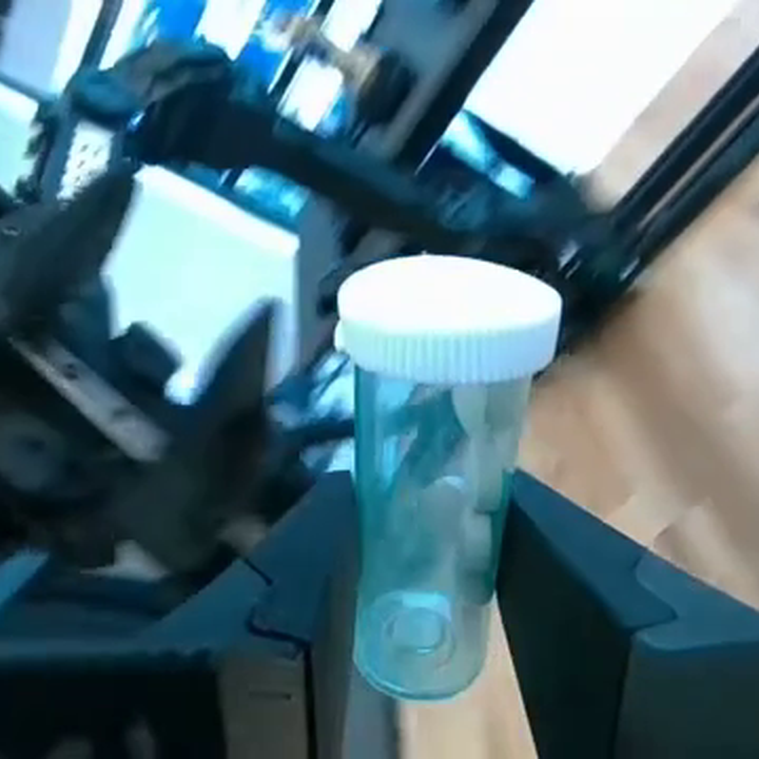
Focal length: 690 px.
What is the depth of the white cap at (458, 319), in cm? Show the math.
Actual span ≈ 2.4 cm
Endpoints: (340, 319), (559, 319)
Apparent span = 559 − 340 = 219 px
Distance from the camera = focal length × actual span ÷ apparent span = 690 × 2.4 ÷ 219 = 7.6 cm
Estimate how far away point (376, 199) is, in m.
0.526
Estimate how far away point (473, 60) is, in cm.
83.7
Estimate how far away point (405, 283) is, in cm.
8.3
